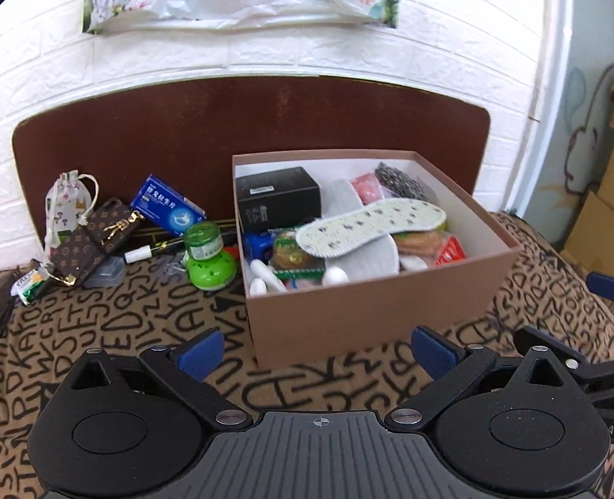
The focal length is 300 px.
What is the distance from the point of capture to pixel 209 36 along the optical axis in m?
0.317

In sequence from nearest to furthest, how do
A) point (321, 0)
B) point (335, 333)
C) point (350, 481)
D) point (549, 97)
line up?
point (350, 481)
point (335, 333)
point (321, 0)
point (549, 97)

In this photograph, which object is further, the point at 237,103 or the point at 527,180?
the point at 527,180

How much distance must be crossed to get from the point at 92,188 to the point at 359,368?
442mm

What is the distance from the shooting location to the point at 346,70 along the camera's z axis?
402 millimetres

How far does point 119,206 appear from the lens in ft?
1.243

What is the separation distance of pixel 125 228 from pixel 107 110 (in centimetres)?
17.3

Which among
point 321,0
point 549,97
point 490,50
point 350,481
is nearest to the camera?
point 350,481

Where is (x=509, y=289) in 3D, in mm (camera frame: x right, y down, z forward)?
(314, 60, 385)

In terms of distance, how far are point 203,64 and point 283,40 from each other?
119 millimetres

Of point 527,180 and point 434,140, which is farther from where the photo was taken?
point 527,180

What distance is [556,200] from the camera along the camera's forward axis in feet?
2.421

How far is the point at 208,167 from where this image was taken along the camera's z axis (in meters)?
0.405

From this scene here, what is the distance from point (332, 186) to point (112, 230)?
316mm

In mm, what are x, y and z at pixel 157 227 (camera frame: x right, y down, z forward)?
(-241, -37, 437)

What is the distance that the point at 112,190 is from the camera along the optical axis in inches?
14.85

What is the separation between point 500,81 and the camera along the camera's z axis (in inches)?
18.32

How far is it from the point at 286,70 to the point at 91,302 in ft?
1.391

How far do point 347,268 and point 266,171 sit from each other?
0.213 m

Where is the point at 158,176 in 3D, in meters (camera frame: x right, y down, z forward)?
(-0.219, -0.108, 0.390)

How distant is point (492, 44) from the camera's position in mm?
409

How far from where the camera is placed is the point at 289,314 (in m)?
0.226

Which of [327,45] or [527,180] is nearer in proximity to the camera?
[327,45]
